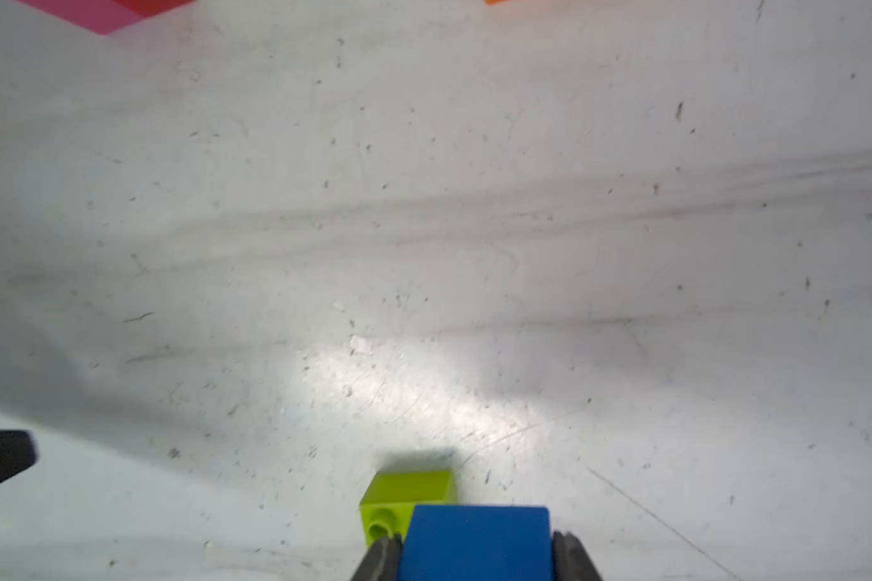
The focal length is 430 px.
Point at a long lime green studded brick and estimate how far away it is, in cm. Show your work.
Pixel: (396, 492)
Edges: (360, 511), (455, 492)
Size in pixels = sqrt((455 - 360)^2 + (511 - 492)^2) = 97 px
Physical size ≈ 3.4 cm
Distance = focal length * physical size / size in pixels = 430 * 3.4 / 97 = 15.1 cm
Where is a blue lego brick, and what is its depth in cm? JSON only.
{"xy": [477, 553], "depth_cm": 8.5}
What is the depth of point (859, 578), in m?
0.156
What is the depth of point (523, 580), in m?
0.080
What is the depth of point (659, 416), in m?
0.152
